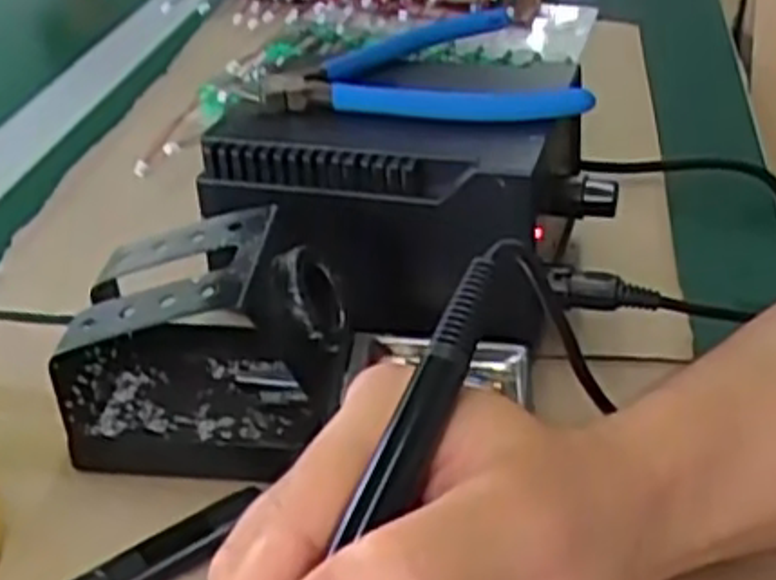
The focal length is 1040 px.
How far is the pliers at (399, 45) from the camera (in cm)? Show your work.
Opposite edges: (260, 95), (594, 95)
Actual size parallel to the image plane ≈ 14.9 cm
Apparent size = 594 − 260 = 334 px
Distance from the camera = focal length × actual size ÷ apparent size = 1040 × 14.9 ÷ 334 = 46.4 cm
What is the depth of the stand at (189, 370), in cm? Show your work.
Opposite edges: (48, 362), (348, 361)
Actual size parallel to the image plane ≈ 10.7 cm
Apparent size = √((348 − 48)² + (362 − 361)²) = 300 px
Distance from the camera = focal length × actual size ÷ apparent size = 1040 × 10.7 ÷ 300 = 37.1 cm
